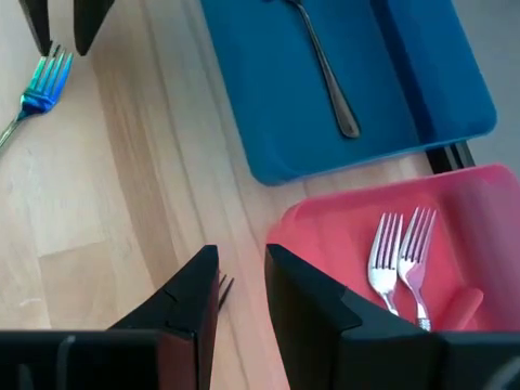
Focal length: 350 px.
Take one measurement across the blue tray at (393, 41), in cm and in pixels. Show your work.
True size ≈ 18.9 cm
Opposite edges: (229, 94), (466, 38)
Apparent size = √((466 - 229)² + (94 - 38)²) = 244 px
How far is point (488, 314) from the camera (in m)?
0.286
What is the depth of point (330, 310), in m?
0.066
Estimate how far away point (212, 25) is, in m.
0.303
